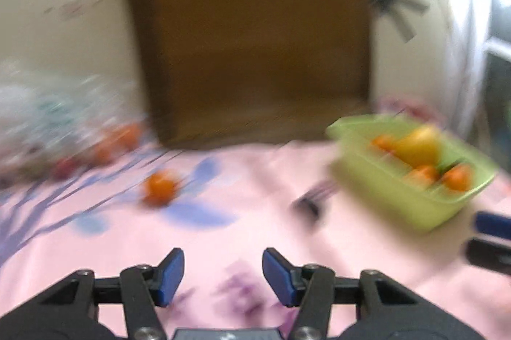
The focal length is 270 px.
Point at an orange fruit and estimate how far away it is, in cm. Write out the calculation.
Pixel: (161, 186)
Opposite edges: (160, 207), (163, 170)
Apparent size = √((163 − 160)² + (207 − 170)²) = 37 px
Real size ≈ 3.4 cm
Distance = focal length × real size / apparent size = 270 × 3.4 / 37 = 24.8 cm
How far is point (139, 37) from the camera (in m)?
0.31
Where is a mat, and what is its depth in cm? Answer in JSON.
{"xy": [250, 43], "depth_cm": 33.9}
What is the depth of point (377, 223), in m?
0.21
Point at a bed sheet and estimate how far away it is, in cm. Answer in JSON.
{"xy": [257, 196], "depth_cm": 25.2}
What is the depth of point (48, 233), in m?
0.21
